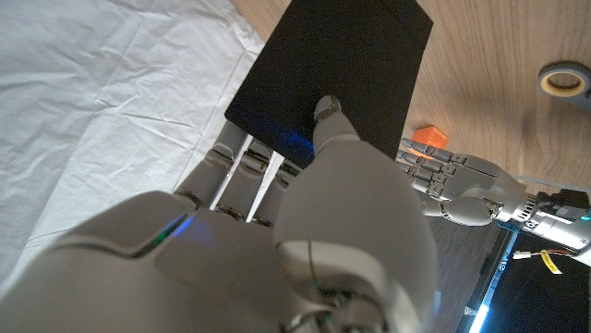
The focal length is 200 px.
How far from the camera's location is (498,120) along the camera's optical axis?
15.07 inches

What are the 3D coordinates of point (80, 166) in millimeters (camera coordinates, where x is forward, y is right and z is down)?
(424, -436, -8)

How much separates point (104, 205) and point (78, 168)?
0.287ft

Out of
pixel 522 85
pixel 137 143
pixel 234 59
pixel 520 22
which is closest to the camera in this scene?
pixel 520 22

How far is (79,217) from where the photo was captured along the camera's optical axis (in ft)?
1.455

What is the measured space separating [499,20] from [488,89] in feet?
0.384

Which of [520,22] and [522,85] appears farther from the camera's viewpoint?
[522,85]

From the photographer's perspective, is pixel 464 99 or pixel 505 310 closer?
pixel 464 99

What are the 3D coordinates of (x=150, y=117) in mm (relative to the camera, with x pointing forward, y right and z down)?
(468, -323, -115)

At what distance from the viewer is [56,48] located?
369mm

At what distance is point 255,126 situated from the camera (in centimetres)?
12.8

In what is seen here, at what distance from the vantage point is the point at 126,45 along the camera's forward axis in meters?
0.416

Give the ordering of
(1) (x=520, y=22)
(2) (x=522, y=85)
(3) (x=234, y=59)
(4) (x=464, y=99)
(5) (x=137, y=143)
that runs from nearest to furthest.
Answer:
(1) (x=520, y=22), (2) (x=522, y=85), (4) (x=464, y=99), (5) (x=137, y=143), (3) (x=234, y=59)

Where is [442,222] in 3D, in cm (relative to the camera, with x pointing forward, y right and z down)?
(155.2, 114.8, 35.7)

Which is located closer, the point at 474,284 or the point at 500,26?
the point at 500,26

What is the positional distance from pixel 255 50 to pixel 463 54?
0.470 metres

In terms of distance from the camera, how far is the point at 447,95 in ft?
1.298

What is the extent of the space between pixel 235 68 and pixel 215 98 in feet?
0.307

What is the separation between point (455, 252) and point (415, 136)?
1471 millimetres

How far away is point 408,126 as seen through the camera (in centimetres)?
54.8

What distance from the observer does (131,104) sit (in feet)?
1.455

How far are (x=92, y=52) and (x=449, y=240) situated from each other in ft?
6.743

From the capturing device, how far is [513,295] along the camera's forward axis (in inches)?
56.20
